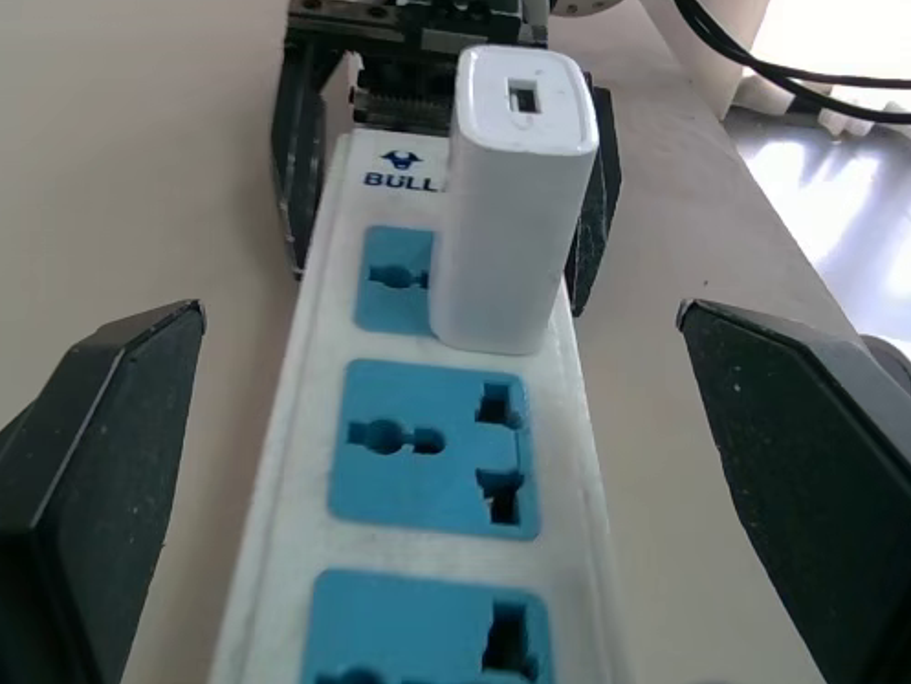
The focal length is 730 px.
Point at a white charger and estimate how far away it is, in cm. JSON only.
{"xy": [515, 204], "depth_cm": 12.5}
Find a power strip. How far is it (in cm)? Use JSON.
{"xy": [418, 437], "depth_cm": 12.9}
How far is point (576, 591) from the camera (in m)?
0.105
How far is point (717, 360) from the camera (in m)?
0.095
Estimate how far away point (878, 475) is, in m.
0.064
